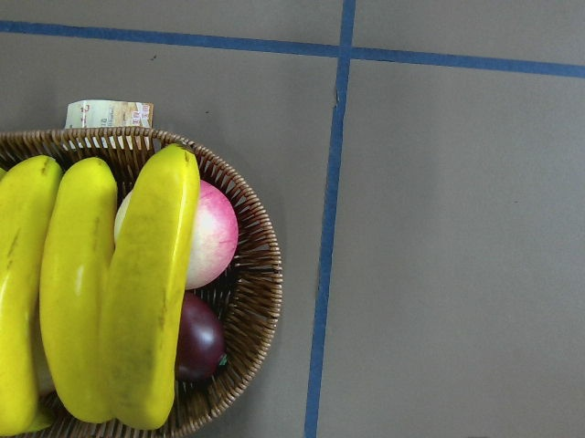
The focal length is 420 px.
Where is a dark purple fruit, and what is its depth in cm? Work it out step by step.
Location: (196, 337)
Opposite edges: (197, 382), (206, 304)
Size in pixels = sqrt((206 - 197)**2 + (382 - 304)**2) = 79 px
Real size ~ 5.5 cm
Distance = focal length * real size / size in pixels = 420 * 5.5 / 79 = 29.2 cm
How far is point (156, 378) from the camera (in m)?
0.230
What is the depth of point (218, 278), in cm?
33.9
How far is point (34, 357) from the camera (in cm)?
24.8
